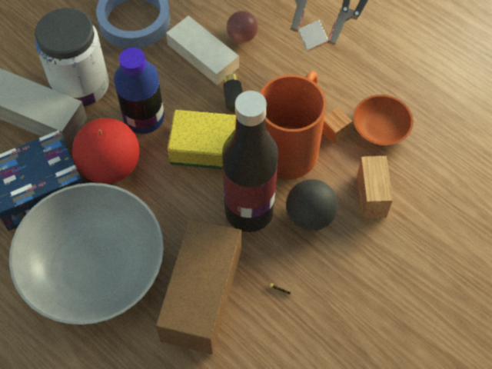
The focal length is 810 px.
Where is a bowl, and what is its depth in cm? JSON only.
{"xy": [383, 119], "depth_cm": 104.3}
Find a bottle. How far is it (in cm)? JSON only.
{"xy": [250, 166], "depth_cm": 84.0}
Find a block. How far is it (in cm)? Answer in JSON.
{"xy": [202, 50], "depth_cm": 106.8}
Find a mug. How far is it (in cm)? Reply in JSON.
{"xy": [295, 111], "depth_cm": 100.5}
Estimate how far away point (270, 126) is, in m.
0.915
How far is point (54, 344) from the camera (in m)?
0.905
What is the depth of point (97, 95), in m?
1.044
